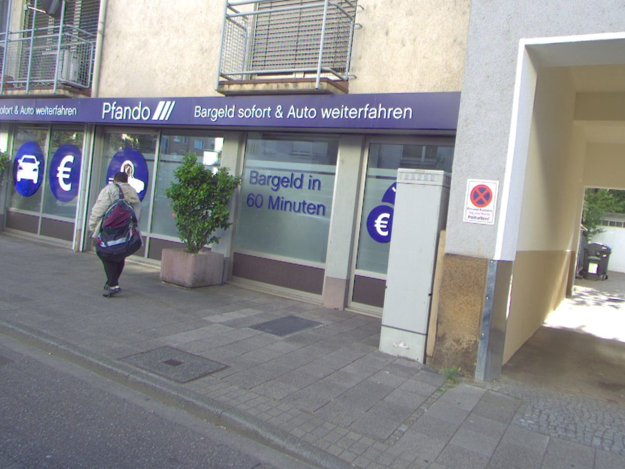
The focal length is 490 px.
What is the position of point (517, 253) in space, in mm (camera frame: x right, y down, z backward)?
(2033, 177, -4663)

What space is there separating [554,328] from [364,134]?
170 inches

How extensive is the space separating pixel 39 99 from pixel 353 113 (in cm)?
727

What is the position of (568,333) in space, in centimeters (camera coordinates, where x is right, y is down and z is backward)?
(402, 150, -733)

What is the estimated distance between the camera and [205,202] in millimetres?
7542

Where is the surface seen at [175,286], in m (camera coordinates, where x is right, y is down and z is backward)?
(-2.04, 0.75, -7.48)

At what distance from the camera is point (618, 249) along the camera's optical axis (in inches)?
994

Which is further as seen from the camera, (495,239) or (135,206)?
(135,206)

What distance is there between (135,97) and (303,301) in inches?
204

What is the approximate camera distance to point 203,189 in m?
7.34

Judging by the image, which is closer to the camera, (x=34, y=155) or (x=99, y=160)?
(x=99, y=160)

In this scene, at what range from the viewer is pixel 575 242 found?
13.2 m

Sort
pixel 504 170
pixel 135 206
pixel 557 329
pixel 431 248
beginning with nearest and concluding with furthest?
1. pixel 504 170
2. pixel 431 248
3. pixel 135 206
4. pixel 557 329

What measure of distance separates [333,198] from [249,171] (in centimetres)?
184

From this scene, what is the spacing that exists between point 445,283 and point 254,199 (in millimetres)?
4297

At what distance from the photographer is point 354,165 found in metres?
6.85

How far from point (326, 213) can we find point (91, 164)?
214 inches

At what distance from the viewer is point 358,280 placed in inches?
270

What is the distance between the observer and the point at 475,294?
4466 millimetres

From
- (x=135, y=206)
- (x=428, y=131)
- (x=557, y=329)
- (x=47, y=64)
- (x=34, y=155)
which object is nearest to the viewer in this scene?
(x=428, y=131)

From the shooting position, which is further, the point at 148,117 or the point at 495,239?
the point at 148,117

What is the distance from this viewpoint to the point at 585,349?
20.8 ft

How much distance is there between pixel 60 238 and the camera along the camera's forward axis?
421 inches
